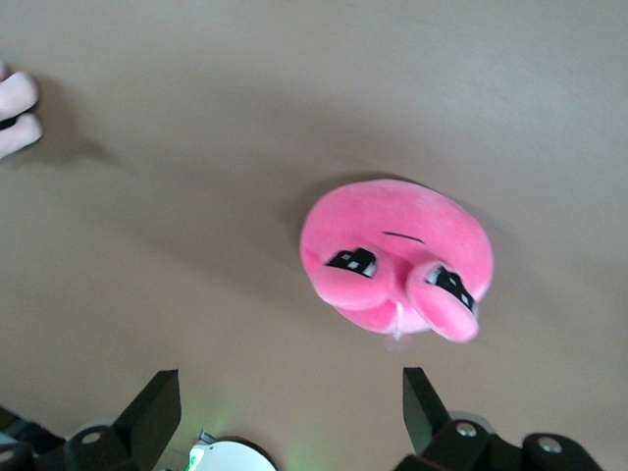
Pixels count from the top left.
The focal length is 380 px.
| lens-to-pink toy at (395, 255) distance | 307 mm |
| true width of the pink toy at (395, 255) | 190 mm |
